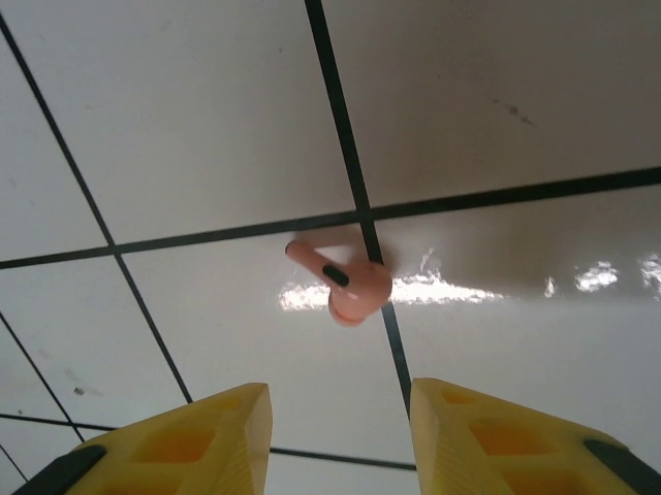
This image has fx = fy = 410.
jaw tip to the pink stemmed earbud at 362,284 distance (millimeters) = 31
